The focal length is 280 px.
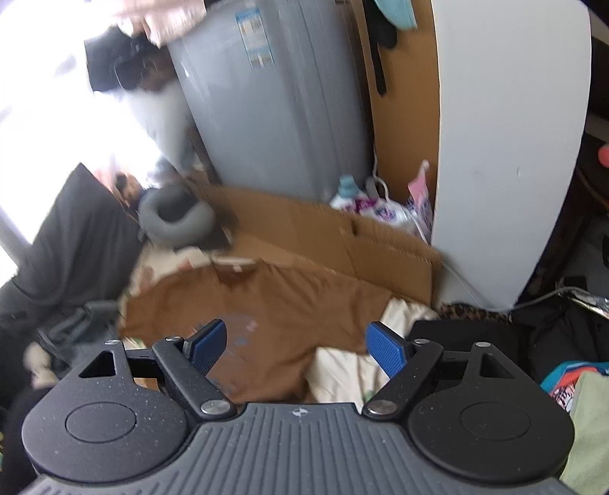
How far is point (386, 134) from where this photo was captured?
74.0 cm

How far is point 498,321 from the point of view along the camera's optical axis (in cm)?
47.7

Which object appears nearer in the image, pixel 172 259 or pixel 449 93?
pixel 449 93

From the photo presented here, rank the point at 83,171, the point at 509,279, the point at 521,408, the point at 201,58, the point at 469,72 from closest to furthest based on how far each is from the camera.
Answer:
the point at 521,408 → the point at 469,72 → the point at 509,279 → the point at 201,58 → the point at 83,171

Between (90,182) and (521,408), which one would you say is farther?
(90,182)

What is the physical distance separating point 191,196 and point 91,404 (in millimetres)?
1086

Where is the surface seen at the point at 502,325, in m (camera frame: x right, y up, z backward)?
(0.420, -0.141, -0.465)

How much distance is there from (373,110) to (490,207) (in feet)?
1.533

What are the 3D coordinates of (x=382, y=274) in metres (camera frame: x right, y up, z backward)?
(0.198, -0.040, -0.670)

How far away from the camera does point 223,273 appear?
0.896 meters

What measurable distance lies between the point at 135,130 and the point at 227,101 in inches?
16.48

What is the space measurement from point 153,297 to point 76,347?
353 millimetres

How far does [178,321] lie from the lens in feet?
2.655

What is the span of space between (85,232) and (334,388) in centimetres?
92.5

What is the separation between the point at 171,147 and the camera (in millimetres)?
820

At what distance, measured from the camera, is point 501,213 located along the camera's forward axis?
15.50 inches

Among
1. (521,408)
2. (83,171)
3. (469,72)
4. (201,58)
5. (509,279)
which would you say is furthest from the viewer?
(83,171)

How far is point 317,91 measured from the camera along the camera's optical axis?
1.963 feet

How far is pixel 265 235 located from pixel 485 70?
2.722 ft

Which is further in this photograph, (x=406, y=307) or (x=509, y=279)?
(x=406, y=307)

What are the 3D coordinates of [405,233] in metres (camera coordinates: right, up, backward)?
(0.226, 0.052, -0.583)

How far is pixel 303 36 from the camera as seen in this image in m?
0.493

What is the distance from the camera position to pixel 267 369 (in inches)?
25.24
